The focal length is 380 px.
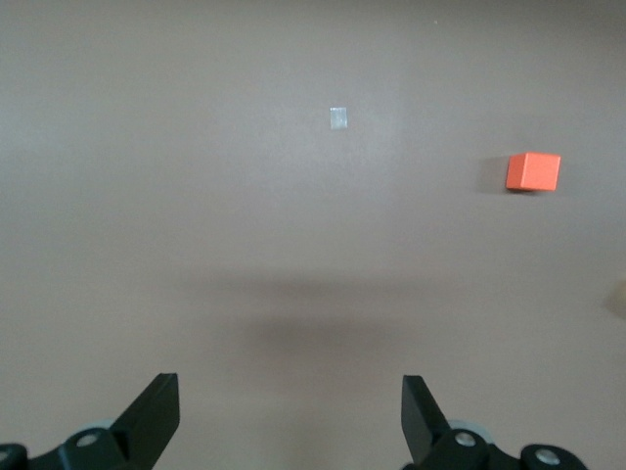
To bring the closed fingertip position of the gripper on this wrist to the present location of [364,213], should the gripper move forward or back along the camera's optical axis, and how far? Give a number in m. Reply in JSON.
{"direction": "forward", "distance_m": 0.420}

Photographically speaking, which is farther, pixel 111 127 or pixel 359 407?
pixel 359 407

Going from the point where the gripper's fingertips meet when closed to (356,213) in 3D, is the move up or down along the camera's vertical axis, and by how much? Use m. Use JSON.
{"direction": "up", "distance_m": 0.101}

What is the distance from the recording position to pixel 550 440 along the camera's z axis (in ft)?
2.041

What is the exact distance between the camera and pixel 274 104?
56.7cm

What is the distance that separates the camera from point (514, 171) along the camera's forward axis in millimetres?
552

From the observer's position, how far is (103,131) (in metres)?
0.578

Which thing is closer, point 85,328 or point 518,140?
point 518,140

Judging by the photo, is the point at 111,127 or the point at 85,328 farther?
the point at 85,328

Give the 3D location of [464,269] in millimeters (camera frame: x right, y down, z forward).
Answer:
(231, 48, 591)

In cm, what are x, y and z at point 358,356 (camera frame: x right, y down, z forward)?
(6.9, 19.0, 61.2)

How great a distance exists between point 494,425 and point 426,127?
49.5cm

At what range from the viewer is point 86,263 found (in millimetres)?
604

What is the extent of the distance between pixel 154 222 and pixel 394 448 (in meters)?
0.541

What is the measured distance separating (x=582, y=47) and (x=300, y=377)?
0.655 meters

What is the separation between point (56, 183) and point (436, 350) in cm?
65.8

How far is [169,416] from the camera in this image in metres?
0.142

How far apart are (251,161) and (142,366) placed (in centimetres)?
38.3

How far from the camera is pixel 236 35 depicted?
55.6 centimetres

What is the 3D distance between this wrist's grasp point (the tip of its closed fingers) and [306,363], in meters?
0.473

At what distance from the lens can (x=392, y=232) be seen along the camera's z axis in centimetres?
58.7

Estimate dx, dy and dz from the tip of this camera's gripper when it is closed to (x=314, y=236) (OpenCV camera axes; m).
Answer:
(0.008, -0.067, 0.426)

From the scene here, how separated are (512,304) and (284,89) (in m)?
0.485

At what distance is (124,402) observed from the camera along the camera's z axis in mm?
632

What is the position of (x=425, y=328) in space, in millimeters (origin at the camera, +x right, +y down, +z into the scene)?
(175, 142, 604)
